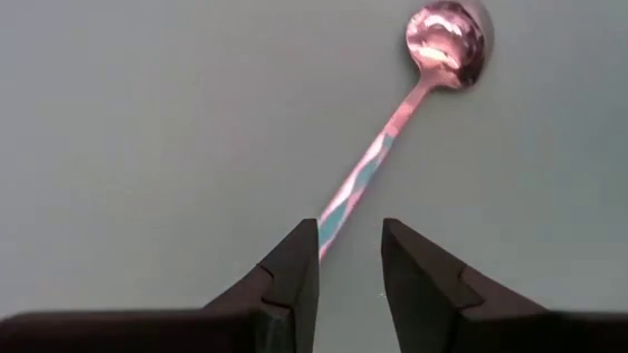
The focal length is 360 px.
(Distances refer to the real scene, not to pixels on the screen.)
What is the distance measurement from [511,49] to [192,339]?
0.173m

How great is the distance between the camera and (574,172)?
0.159 meters

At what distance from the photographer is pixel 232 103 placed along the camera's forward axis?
5.90 inches

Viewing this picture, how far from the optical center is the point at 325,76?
15.3cm

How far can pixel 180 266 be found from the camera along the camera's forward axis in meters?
0.148

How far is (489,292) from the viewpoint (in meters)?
0.062

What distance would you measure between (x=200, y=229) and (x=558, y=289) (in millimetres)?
157

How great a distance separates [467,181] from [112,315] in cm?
14.8

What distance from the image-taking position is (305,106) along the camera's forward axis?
15.2 cm

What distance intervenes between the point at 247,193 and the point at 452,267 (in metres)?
0.096

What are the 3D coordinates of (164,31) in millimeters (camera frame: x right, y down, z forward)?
(-61, -59, 148)

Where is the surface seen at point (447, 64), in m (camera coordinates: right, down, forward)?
(0.057, -0.048, 0.152)

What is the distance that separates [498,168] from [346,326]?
0.095 m

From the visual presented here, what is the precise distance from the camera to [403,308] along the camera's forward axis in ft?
0.292

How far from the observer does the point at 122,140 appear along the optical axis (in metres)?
0.147

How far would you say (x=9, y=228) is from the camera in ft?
0.471

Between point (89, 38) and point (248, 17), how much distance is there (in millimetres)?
64

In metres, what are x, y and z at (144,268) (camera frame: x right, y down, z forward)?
(-0.068, 0.037, 0.147)
